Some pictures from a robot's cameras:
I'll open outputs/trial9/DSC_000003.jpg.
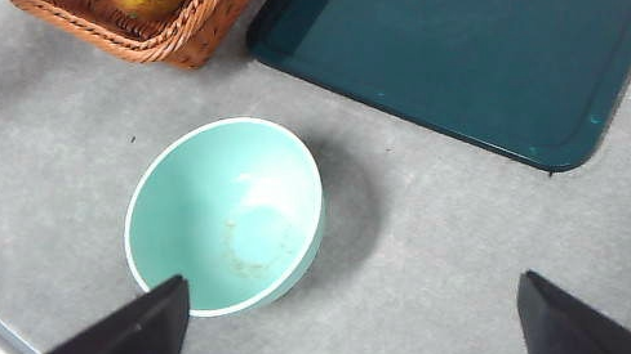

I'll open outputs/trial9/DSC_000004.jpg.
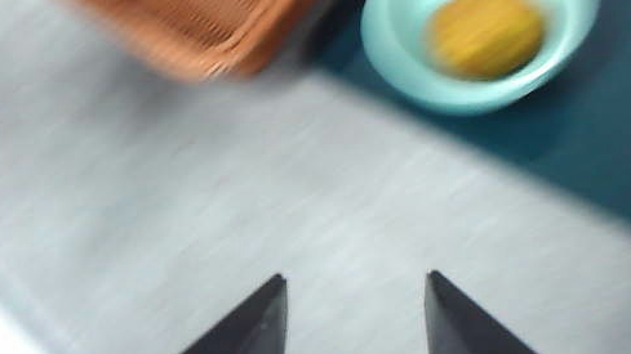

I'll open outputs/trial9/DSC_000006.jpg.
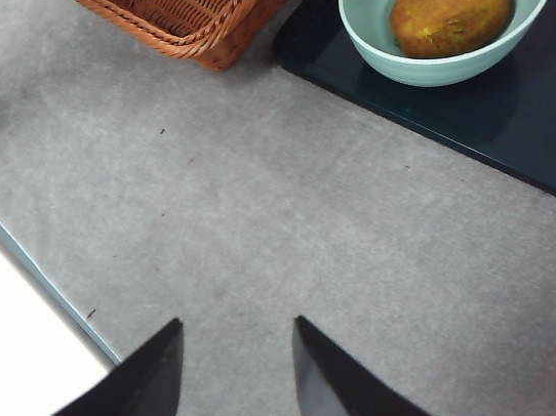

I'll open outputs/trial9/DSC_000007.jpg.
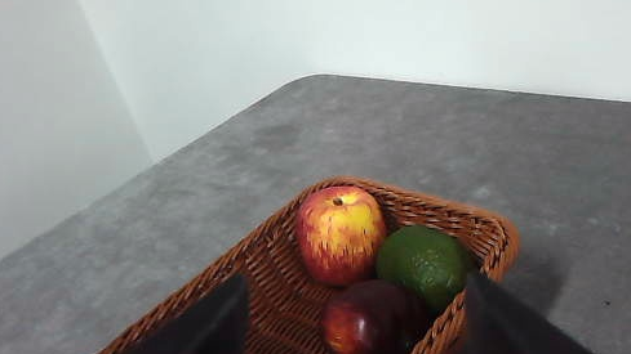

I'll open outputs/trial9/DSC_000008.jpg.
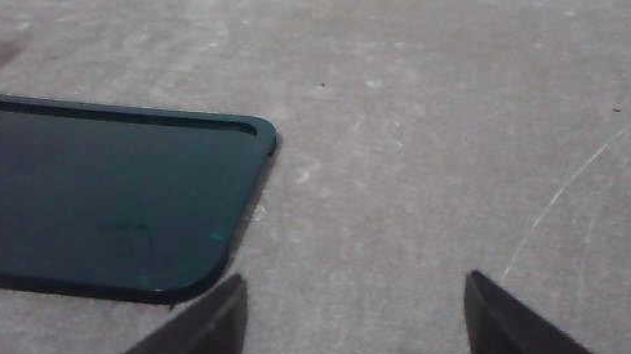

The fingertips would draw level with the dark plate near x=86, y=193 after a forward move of 0.194 m.
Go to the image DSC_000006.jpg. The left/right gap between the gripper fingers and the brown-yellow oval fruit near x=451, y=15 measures 0.135 m right.
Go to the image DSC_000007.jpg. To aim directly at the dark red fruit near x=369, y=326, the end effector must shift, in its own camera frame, down.
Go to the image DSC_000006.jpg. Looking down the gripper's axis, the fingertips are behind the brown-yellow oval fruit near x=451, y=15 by 0.214 m.
